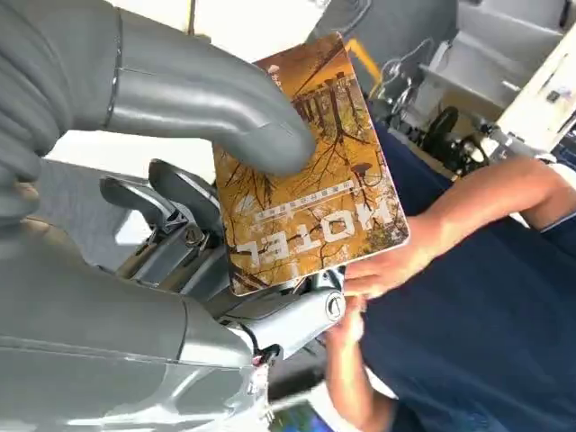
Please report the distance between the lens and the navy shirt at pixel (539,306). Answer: 0.48 m
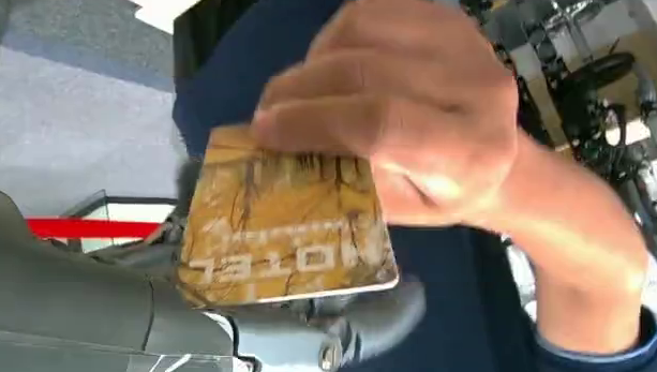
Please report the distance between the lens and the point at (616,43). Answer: 2.41 m
